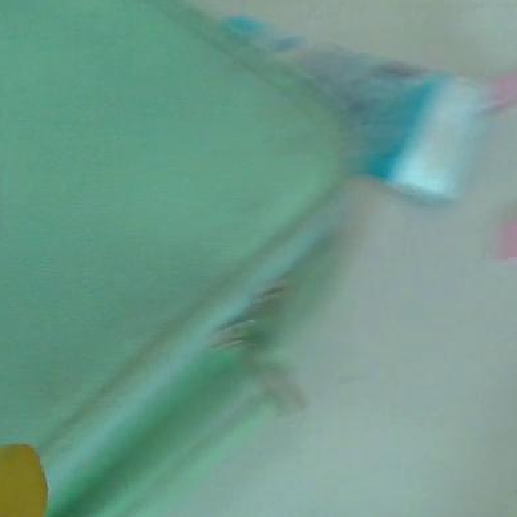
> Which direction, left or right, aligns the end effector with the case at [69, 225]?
left
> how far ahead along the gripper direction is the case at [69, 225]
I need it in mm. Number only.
101
